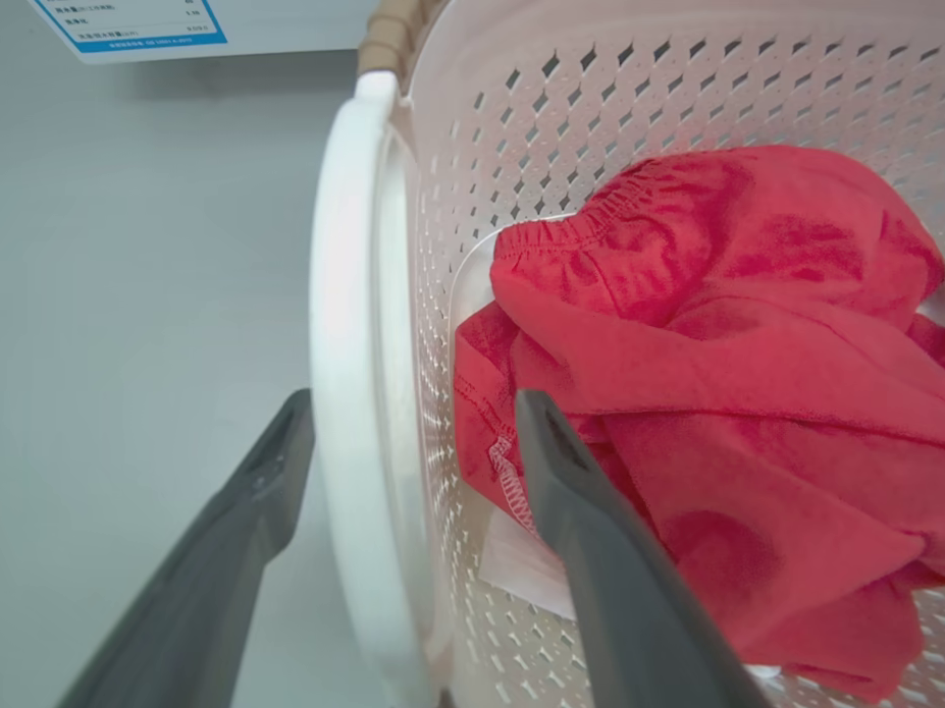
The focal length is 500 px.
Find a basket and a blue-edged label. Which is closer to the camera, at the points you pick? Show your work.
Basket: pixel (524, 93), depth ≈ 16.1 cm
Blue-edged label: pixel (108, 26), depth ≈ 22.5 cm
Compare the depths: 16.1 < 22.5
Closer to the camera: basket
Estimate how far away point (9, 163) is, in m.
0.25
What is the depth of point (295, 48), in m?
0.24
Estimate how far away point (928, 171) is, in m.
0.19
